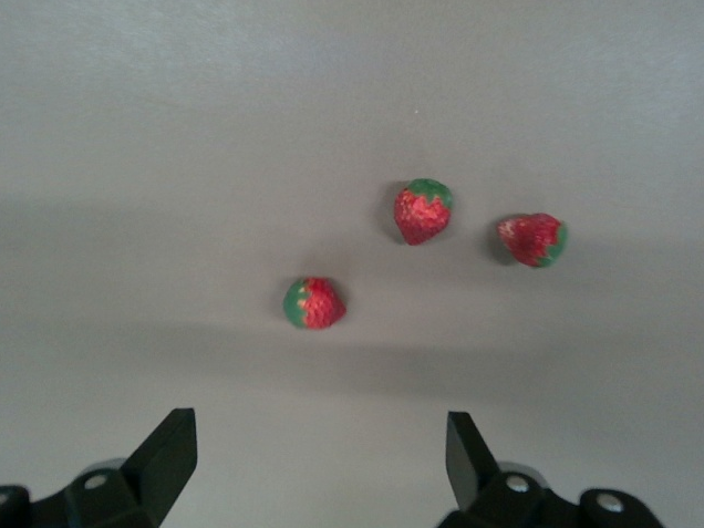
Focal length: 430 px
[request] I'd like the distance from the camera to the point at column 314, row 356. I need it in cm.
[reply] Its depth is about 28.3cm.
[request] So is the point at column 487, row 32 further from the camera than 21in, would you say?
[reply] nope
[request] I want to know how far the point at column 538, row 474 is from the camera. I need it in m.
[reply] Looks like 0.307m.
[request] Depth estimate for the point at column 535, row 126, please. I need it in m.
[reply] Close to 0.239m.
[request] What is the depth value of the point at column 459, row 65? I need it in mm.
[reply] Depth: 230mm.
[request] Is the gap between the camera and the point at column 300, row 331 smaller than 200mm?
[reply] nope
